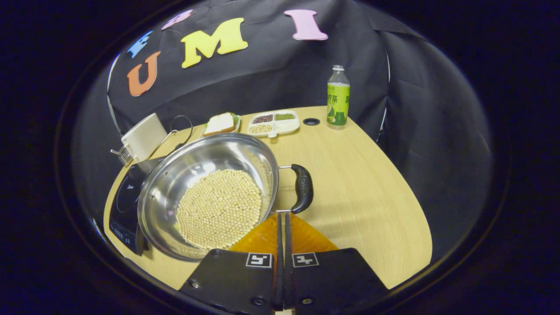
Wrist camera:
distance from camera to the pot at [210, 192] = 9.3 inches
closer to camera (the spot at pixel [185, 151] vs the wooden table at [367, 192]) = The wooden table at [367, 192]
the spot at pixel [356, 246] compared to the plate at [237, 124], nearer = The spot at pixel [356, 246]
